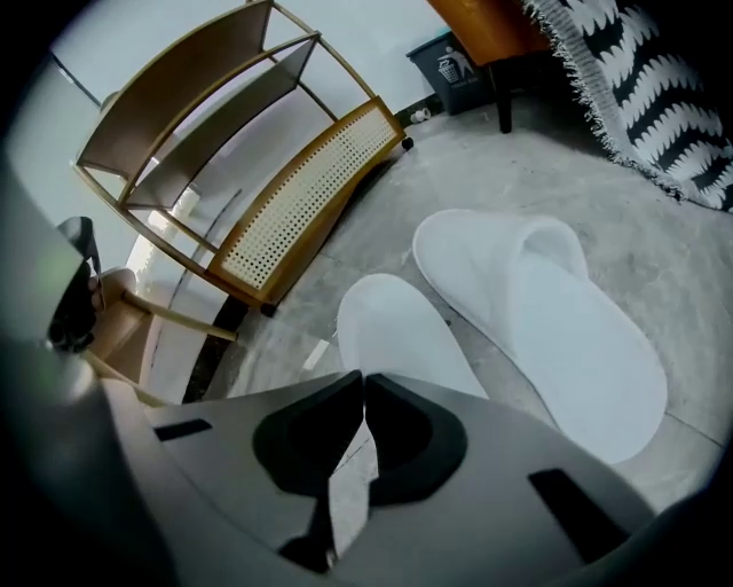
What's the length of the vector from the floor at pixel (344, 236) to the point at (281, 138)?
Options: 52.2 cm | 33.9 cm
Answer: 52.2 cm
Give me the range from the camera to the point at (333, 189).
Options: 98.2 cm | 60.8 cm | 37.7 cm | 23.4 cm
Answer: 37.7 cm
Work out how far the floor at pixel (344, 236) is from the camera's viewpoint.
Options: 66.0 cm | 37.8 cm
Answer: 37.8 cm
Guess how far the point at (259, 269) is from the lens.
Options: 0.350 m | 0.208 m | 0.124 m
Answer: 0.350 m
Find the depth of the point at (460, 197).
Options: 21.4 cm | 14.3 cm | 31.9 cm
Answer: 21.4 cm
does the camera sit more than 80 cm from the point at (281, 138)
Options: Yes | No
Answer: No
